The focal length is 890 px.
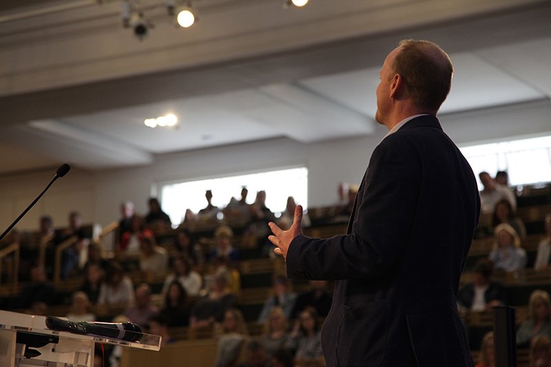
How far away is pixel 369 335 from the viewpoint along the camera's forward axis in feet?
6.82

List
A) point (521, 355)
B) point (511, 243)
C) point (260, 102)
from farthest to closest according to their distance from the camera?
point (260, 102) → point (511, 243) → point (521, 355)

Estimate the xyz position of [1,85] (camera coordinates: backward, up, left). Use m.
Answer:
(-10.35, 1.15, 3.19)

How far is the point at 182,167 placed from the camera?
16.5 meters

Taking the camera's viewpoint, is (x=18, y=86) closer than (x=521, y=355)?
No

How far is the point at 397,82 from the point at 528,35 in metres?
7.09

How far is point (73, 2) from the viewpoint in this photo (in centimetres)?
957

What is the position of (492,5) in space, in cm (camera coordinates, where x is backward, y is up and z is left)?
(-812, 162, -199)

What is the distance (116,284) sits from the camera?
36.4 ft

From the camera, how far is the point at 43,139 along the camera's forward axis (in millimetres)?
13922

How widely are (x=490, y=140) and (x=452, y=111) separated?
2.47ft

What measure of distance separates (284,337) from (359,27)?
10.2ft

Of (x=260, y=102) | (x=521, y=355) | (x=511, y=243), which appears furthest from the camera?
(x=260, y=102)

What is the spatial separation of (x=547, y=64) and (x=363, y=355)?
10.6 metres

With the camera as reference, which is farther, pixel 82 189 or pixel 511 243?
pixel 82 189

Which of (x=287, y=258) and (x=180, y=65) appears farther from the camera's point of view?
(x=180, y=65)

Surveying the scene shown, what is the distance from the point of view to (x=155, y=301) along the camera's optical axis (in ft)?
36.4

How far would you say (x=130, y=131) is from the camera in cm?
1499

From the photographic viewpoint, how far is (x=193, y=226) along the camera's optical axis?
528 inches

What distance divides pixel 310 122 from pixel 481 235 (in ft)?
14.6

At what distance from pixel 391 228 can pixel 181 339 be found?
7.91 metres

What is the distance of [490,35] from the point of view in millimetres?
8727

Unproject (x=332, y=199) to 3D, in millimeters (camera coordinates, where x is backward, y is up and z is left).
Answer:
(-15148, -270, -968)
